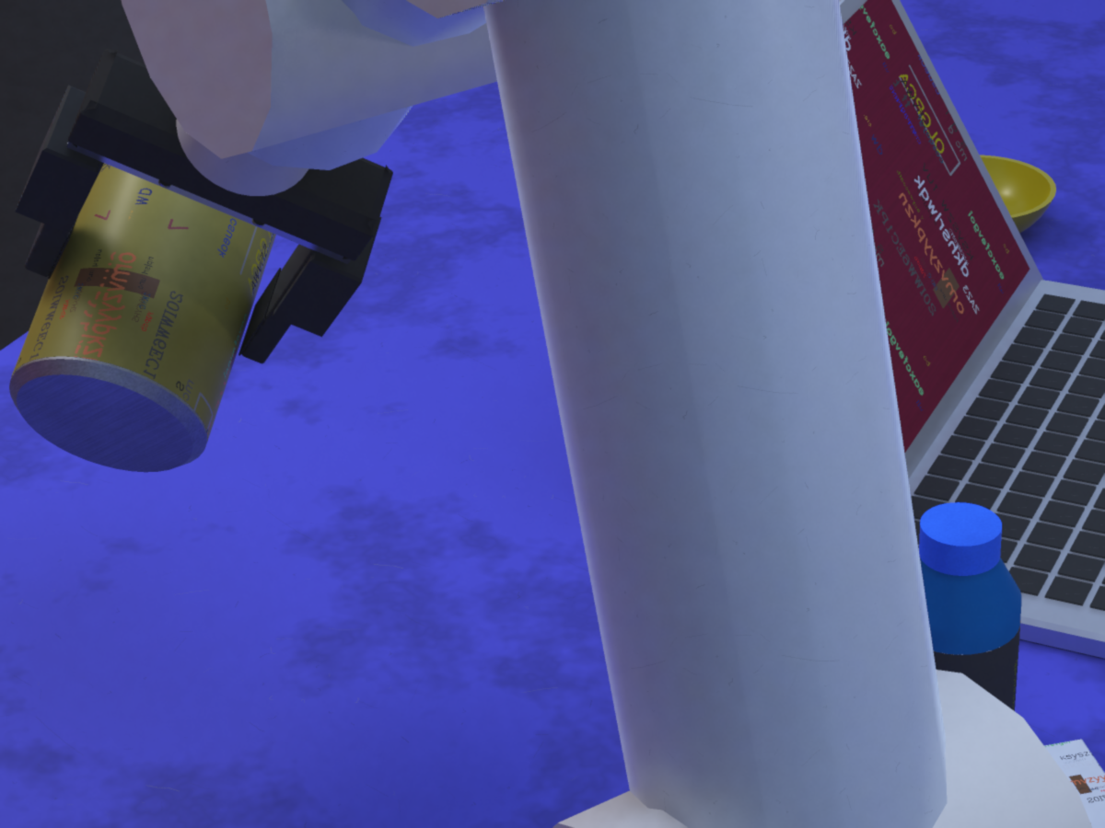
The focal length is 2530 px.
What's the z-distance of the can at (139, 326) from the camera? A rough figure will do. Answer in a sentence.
It's roughly 90 cm from the lens.
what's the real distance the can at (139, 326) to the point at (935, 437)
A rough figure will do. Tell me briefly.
Roughly 42 cm.
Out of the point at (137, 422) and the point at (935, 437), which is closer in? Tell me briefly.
The point at (137, 422), I think.
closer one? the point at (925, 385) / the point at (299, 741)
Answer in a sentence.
Pretty sure it's the point at (299, 741).
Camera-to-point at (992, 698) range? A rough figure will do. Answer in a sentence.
It's about 66 cm away.
